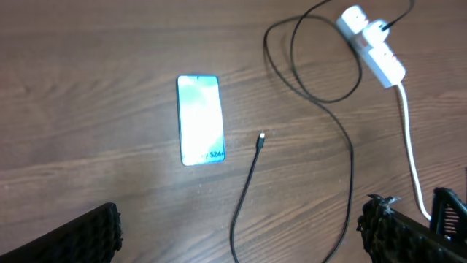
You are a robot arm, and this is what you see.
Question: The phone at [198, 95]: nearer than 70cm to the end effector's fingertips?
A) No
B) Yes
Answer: B

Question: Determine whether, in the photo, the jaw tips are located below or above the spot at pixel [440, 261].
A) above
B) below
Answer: A

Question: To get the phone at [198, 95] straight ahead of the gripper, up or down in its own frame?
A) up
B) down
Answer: B

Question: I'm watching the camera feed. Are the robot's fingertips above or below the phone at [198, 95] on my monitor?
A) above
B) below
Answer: B

